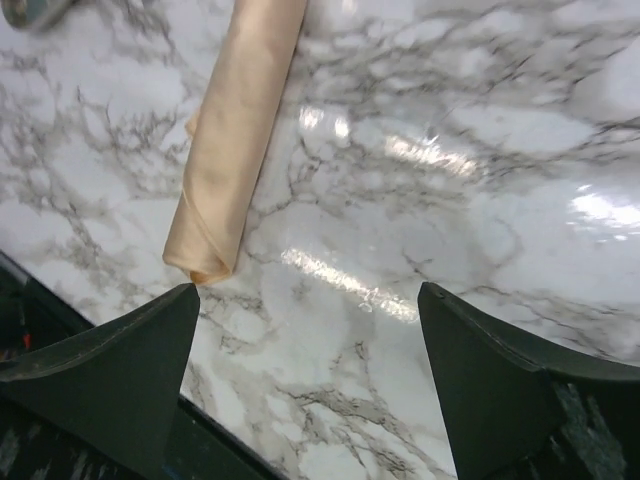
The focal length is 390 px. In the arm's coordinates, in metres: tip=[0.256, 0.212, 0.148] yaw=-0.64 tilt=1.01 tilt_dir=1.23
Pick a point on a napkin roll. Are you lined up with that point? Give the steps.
Napkin roll: pixel (241, 102)
Going straight down, the gripper lands at: (393, 282)
Error right in the image ≈ -0.094 m
Error up in the image ≈ 0.126 m
Image right, in the arm's axes = (cos(yaw), sin(yaw)) = (cos(-0.64), sin(-0.64)) = (0.802, -0.597)
Image up, in the arm's axes = (-sin(yaw), cos(yaw)) = (0.597, 0.802)
Move = error right · image right + error up · image up = -0.094 · (0.802, -0.597) + 0.126 · (0.597, 0.802) = (0.000, 0.157) m
Target = tip + move = (0.256, 0.212) + (0.000, 0.157) = (0.256, 0.369) m
Length of the move = √(0.000² + 0.157²) = 0.157 m
Lined up (within 0.02 m)? 0.157 ≥ 0.02, so no
